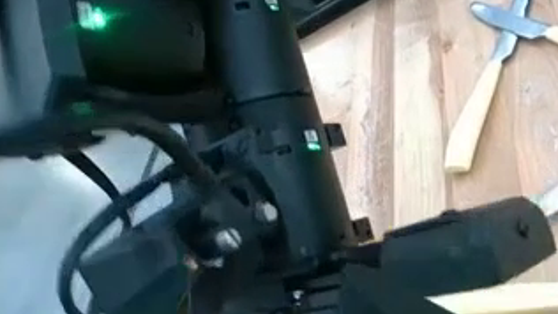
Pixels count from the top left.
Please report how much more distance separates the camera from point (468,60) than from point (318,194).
33.7 centimeters.
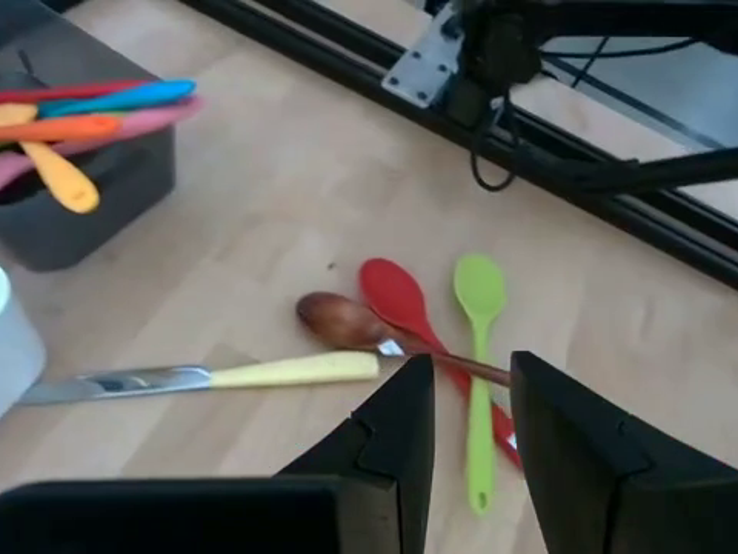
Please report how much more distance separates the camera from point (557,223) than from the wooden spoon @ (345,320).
10.1 centimeters.
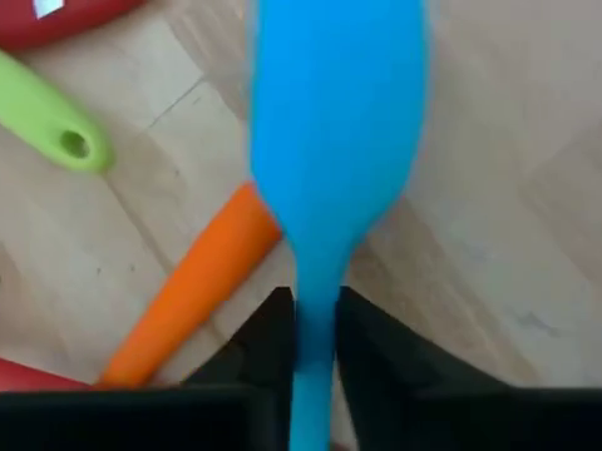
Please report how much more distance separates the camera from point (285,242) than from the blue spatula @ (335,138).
2.8 centimeters.
